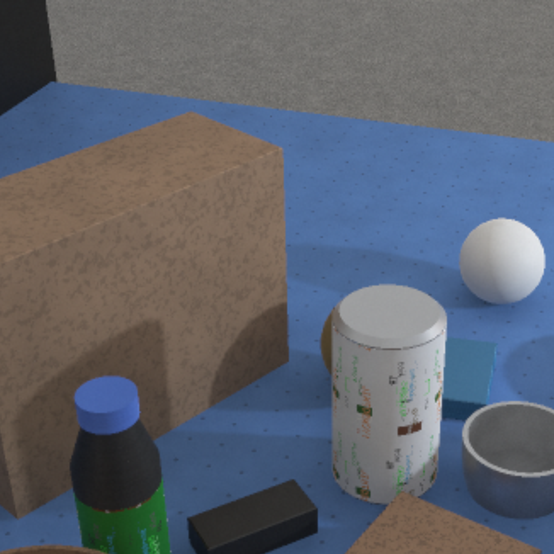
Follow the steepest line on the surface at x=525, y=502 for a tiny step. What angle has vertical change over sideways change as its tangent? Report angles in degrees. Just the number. 83
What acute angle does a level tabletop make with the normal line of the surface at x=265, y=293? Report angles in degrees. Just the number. 0
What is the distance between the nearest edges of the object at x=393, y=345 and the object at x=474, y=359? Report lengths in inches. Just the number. 1.3
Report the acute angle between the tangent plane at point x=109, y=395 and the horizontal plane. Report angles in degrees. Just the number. 0
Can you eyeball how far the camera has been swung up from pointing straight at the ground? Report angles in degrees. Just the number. 60
